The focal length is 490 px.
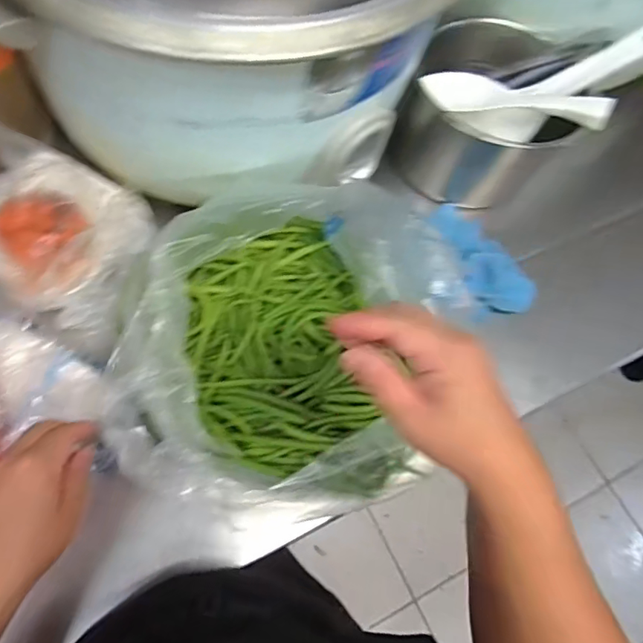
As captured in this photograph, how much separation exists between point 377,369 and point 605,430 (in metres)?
1.349

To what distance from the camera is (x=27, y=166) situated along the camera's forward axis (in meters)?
0.437

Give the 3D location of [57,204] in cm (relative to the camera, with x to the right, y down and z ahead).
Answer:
(-25.2, -11.2, 42.9)

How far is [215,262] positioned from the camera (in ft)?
1.429

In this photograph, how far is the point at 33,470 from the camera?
29.1 cm

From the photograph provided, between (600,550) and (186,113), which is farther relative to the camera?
(600,550)

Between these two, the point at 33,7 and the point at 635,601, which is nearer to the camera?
the point at 33,7

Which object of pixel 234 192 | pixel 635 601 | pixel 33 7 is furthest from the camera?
pixel 635 601

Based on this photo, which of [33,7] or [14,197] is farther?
[14,197]

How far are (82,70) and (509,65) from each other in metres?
0.465

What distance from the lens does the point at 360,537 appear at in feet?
3.926

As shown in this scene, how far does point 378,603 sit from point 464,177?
96.6cm

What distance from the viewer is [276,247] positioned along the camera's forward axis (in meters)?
0.471

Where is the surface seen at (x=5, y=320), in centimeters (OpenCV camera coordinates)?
(-30.6, -0.2, 43.4)

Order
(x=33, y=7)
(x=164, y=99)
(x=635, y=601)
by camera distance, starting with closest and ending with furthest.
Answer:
(x=33, y=7) < (x=164, y=99) < (x=635, y=601)

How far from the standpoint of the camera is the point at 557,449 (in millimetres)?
1462

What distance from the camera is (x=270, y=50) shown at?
1.025 ft

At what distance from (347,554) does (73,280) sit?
3.253 ft

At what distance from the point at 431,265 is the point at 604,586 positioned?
133.3 cm

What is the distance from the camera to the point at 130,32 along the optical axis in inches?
11.80

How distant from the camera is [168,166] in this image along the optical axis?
16.25 inches

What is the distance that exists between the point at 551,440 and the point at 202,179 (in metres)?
1.338

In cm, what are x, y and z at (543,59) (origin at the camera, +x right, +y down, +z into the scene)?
(23.9, -29.1, 56.7)
